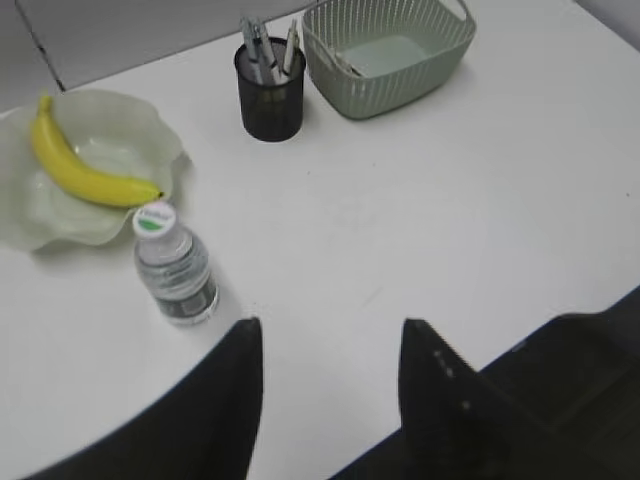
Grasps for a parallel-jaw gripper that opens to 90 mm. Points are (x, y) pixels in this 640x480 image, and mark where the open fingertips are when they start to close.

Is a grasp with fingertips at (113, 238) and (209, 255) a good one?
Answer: Yes

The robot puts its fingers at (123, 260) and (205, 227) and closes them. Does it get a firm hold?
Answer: Yes

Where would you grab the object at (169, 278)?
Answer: [[122, 253], [204, 234]]

